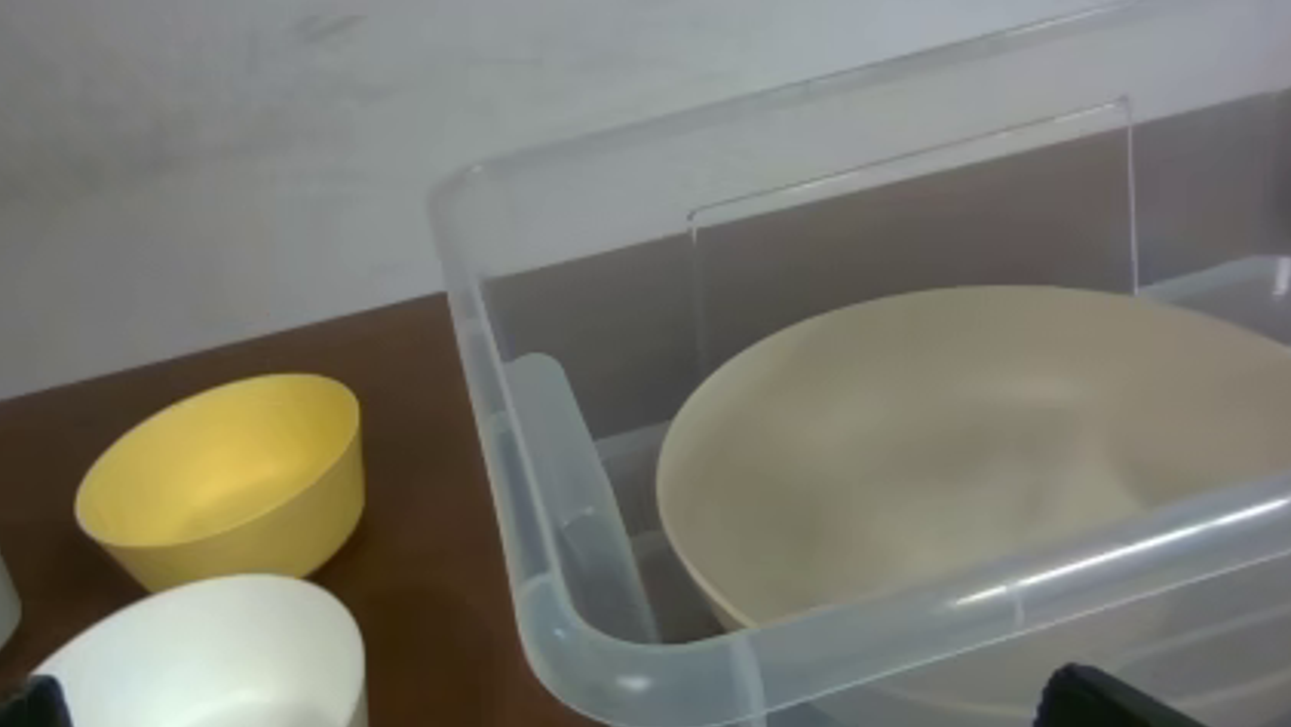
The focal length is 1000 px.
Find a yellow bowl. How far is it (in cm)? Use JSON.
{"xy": [228, 489], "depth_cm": 44.6}
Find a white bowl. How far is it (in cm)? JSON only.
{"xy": [213, 679], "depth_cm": 33.9}
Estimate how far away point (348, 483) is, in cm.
40.0
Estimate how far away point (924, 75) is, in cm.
38.4
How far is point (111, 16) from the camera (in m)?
0.544
